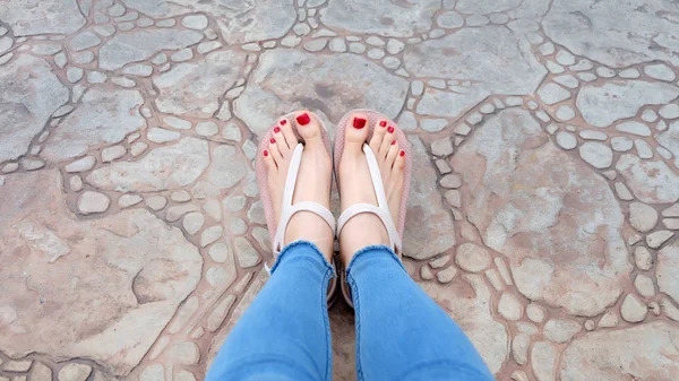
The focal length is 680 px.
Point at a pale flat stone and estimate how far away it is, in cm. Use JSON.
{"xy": [542, 213], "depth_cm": 87.8}
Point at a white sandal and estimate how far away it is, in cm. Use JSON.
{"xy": [376, 184], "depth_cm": 85.2}
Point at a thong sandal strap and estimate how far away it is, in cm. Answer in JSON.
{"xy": [372, 208], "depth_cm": 81.6}
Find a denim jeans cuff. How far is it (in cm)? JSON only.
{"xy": [300, 245], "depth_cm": 74.8}
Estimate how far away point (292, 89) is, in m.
1.016
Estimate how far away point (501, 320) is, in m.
0.793
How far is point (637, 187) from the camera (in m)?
0.895
